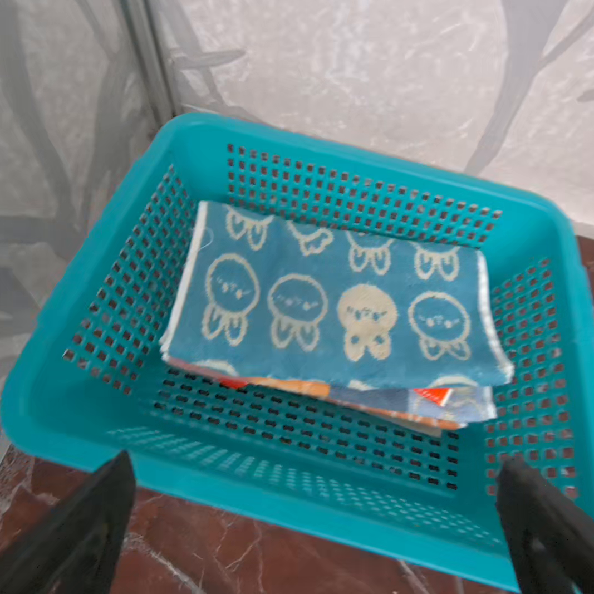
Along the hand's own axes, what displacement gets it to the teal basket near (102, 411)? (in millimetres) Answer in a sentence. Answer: The hand-frame displacement from the fingertips to the teal basket near (102, 411) is 143 millimetres left, 110 millimetres down and 129 millimetres forward.
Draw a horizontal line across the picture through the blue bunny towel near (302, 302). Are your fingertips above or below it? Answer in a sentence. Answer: In the picture, the fingertips are below the blue bunny towel near (302, 302).
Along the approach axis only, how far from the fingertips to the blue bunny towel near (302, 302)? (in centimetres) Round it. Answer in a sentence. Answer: Ignoring sideways offset, the blue bunny towel near (302, 302) is ahead of the fingertips along the tool axis by 21 centimetres.
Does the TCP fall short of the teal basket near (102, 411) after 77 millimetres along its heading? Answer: yep
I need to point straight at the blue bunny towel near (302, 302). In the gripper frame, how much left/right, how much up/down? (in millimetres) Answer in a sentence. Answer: To center the blue bunny towel near (302, 302) on the tool axis, the gripper moves 6 millimetres left and 78 millimetres down.
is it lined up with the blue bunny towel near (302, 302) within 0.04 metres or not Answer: nope
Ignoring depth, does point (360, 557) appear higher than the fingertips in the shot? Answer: Nope.
